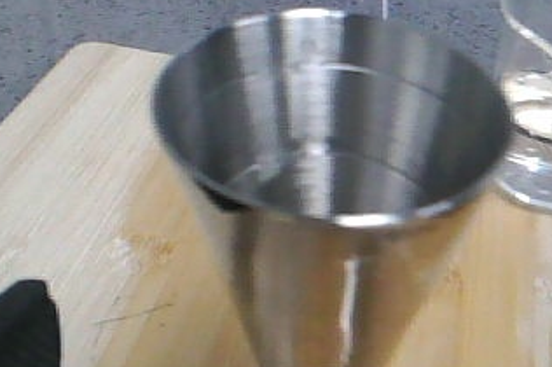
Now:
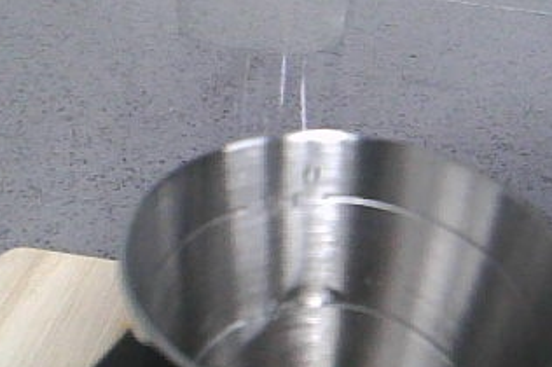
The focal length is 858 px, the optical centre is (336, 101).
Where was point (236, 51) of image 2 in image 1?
out of view
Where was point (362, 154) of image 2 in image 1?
moved
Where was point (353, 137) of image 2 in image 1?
moved
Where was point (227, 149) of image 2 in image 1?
moved
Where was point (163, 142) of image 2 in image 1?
out of view
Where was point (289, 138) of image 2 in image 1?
moved
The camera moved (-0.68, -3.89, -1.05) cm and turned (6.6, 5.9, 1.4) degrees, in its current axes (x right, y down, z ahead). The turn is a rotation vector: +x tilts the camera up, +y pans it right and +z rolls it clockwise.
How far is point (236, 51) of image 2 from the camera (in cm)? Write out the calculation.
Same point in image 1: out of view, so can't triangulate
Depth by eye ≈ 56.5 cm
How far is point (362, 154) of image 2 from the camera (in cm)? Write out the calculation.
Same point in image 1: it moved, so can't triangulate
Depth by eye ≈ 10.8 cm
